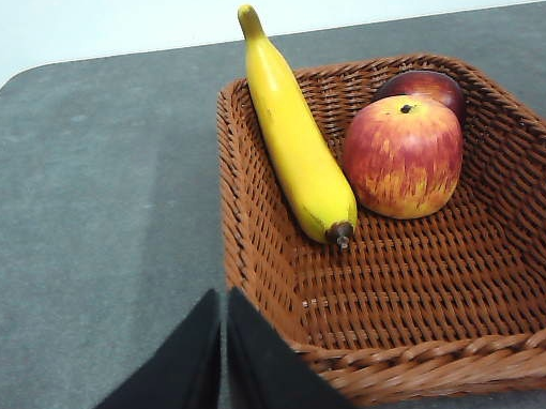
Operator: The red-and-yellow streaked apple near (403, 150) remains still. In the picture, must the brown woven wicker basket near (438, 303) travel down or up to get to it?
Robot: Up.
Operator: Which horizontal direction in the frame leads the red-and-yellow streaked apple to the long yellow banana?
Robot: Left.
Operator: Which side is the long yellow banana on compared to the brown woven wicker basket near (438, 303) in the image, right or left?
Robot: Left.
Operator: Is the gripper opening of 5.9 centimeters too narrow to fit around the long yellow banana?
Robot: Nope.
